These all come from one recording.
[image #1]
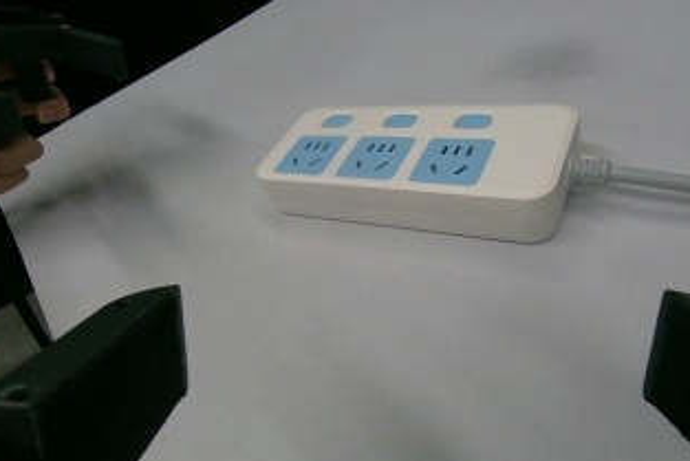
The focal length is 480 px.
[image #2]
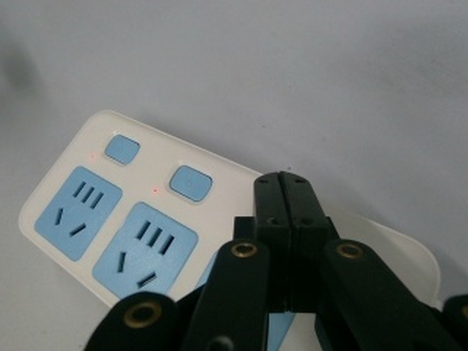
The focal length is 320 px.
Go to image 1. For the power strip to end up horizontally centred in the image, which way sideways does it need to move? Left.
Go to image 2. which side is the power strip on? Left.
